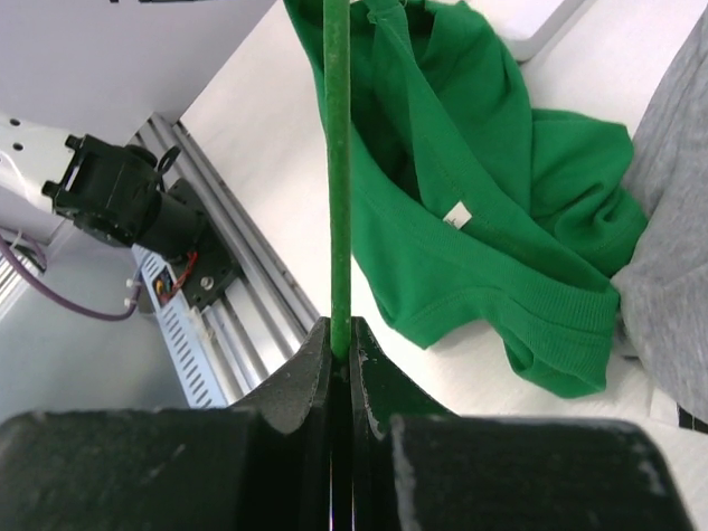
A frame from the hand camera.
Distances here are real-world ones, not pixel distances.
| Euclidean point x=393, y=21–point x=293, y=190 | 21.7 cm |
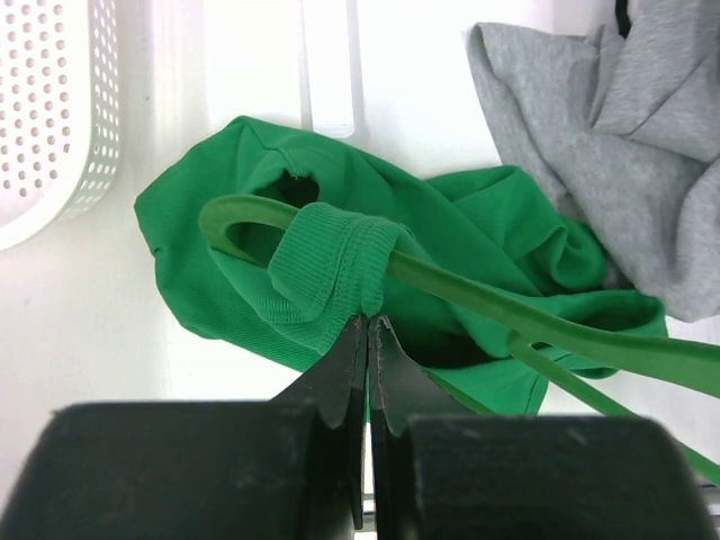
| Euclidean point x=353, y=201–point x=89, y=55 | 16.2 cm |
